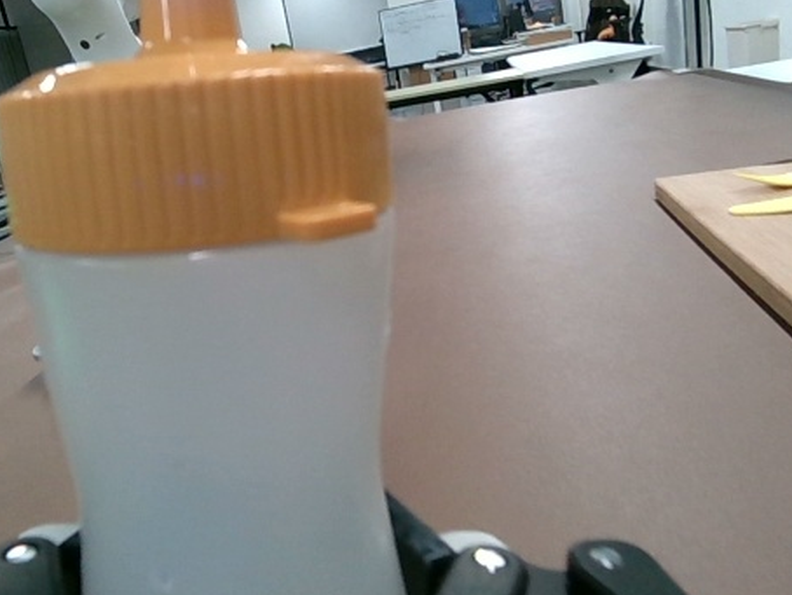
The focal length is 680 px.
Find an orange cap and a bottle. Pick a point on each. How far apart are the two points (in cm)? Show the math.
Orange cap: at (199, 143), depth ≈ 8.0 cm
Bottle: at (199, 184), depth ≈ 8.1 cm
Difference in the image plane ≈ 0.5 cm
Depth difference = 8.1 - 8.0 = 0.1 cm
Straight-line distance = sqrt(difference in the image plane^2 + depth difference^2) = sqrt(0.5^2 + 0.1^2) = 0.5 cm
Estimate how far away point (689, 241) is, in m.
0.475
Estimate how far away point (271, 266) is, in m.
0.083
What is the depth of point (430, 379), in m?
0.353
